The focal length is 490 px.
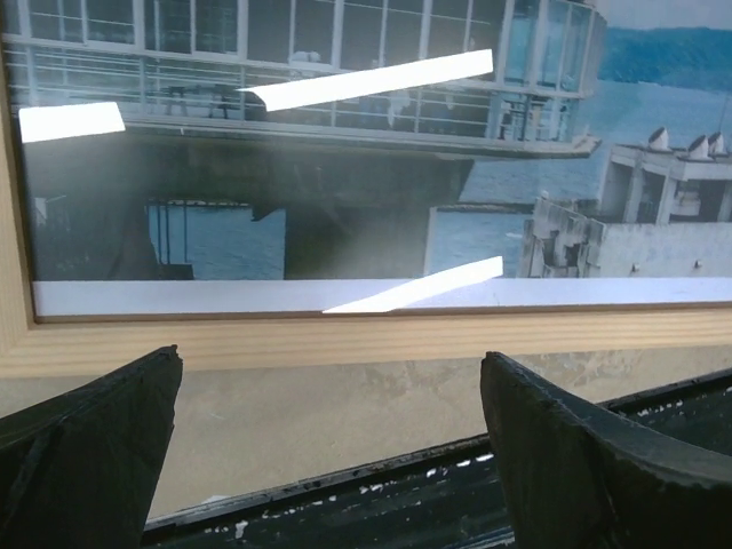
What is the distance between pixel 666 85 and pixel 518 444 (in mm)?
215

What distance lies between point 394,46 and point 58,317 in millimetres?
180

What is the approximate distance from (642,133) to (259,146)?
0.620 ft

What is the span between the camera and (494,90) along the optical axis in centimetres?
22.1

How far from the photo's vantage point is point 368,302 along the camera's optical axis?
23.6 cm

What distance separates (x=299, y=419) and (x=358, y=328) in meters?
0.056

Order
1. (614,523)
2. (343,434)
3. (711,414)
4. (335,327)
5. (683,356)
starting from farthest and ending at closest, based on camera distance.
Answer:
(711,414)
(683,356)
(343,434)
(335,327)
(614,523)

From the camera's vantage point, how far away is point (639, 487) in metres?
0.068

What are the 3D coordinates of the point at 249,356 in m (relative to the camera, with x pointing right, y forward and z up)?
(-0.055, 0.229, -0.038)

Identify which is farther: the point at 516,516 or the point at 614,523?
the point at 516,516

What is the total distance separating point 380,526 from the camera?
0.929 ft

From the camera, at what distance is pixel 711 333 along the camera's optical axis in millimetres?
303

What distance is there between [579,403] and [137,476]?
102 millimetres

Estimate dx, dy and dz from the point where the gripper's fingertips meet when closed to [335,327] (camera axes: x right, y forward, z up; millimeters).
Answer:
(-4, 88, 0)

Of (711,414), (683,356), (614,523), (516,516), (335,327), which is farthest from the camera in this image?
(711,414)

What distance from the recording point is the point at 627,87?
0.776 feet

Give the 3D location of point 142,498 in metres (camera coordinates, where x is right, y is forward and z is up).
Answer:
(-0.054, 0.117, -0.054)

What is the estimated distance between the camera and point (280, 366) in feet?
0.769

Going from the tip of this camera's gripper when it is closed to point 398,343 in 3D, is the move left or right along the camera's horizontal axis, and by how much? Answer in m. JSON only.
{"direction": "right", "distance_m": 0.027}

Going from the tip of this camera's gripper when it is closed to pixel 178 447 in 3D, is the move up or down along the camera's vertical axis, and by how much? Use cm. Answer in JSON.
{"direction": "down", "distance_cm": 5.8}

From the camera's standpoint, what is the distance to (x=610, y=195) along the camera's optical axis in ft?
0.832

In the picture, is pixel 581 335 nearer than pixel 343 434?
No

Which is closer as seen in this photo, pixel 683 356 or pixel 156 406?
pixel 156 406

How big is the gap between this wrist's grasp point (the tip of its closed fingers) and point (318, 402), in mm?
106

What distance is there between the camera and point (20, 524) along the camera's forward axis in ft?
0.241

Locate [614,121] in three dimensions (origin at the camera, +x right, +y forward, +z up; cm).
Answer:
(12.1, 24.1, 7.4)

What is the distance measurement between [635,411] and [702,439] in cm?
6.7
